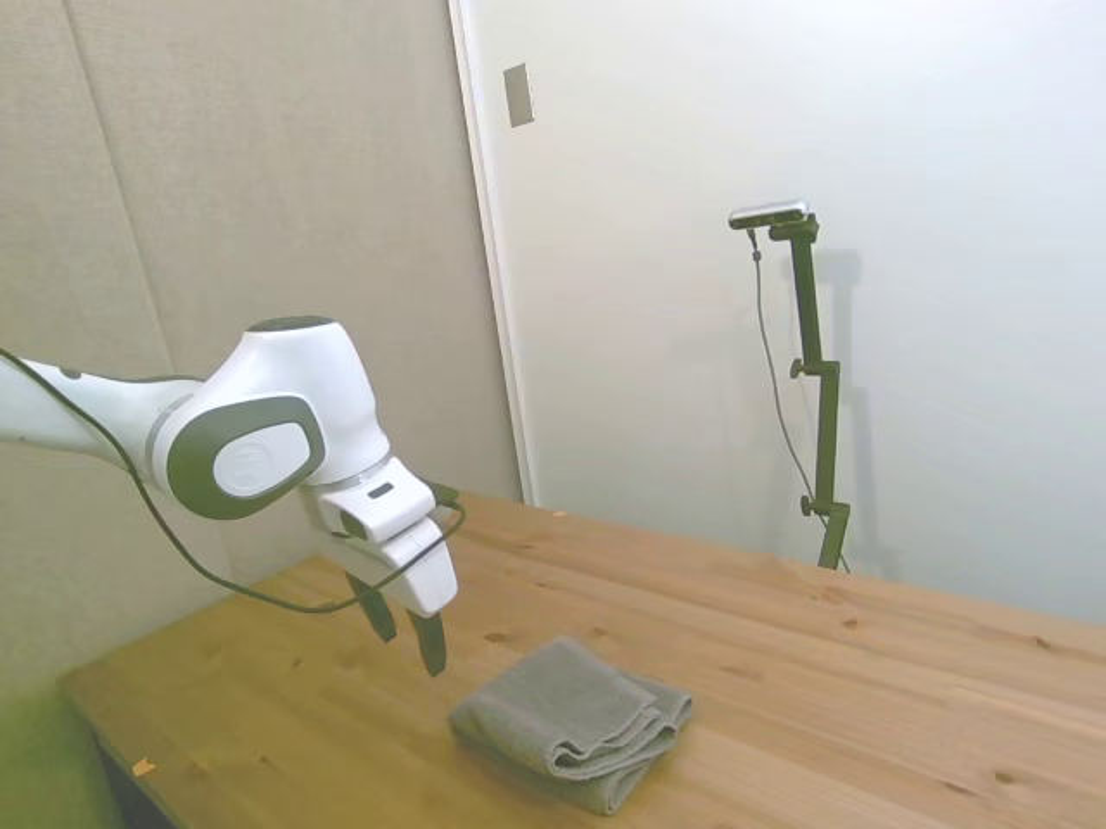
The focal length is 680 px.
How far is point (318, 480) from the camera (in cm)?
56.3
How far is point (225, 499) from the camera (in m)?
0.485
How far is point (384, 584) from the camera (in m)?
0.609
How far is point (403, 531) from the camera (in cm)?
56.2
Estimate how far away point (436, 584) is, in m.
0.570
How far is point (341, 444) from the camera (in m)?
0.558
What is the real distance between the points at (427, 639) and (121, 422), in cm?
31.6
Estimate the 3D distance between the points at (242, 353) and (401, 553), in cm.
20.0
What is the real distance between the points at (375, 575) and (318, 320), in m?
0.234
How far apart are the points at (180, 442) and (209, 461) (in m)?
0.024
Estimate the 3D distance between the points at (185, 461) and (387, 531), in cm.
15.5
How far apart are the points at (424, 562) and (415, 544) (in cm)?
1.6
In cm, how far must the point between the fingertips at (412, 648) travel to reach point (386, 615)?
4.6
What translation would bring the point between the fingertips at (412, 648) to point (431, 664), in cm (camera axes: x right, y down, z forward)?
2.7, 0.0, -4.2
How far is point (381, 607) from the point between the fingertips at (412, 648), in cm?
5.4
